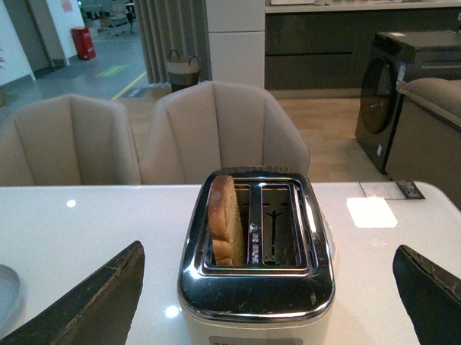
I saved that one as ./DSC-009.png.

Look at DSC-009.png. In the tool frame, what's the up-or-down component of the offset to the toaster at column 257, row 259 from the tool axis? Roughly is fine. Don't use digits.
One hundred forty-seven millimetres down.
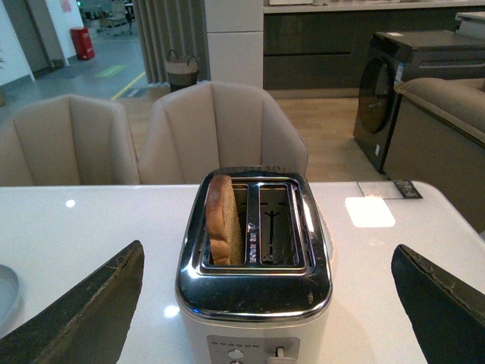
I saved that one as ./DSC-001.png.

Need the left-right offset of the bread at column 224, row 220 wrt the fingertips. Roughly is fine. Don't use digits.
Twenty-eight millimetres to the left.
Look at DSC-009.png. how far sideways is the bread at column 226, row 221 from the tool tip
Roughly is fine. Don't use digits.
Twenty-six millimetres to the left.
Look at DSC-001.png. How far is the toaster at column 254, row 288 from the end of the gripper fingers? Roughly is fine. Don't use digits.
One hundred eighty-seven millimetres.
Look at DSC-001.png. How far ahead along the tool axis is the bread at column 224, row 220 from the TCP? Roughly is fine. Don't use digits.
One hundred seventy-seven millimetres.
